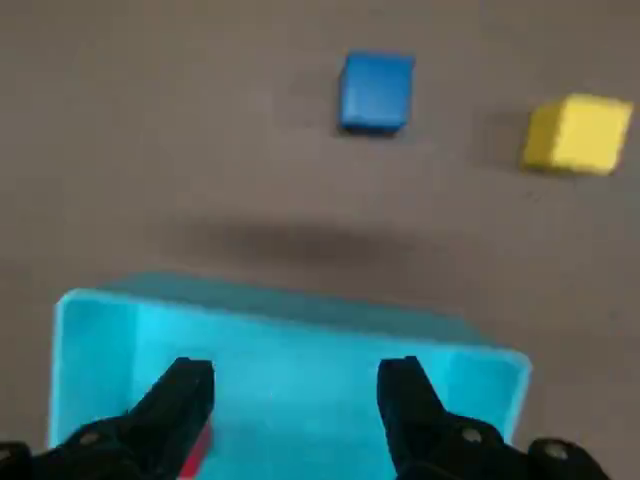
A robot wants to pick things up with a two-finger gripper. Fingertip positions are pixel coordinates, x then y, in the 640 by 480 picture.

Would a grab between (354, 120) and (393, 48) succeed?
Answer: No

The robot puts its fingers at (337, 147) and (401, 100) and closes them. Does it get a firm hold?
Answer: No

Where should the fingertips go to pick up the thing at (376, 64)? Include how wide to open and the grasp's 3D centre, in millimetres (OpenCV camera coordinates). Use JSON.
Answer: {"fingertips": [[327, 94], [414, 103]], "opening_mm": 70, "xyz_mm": [39, -117, 310]}

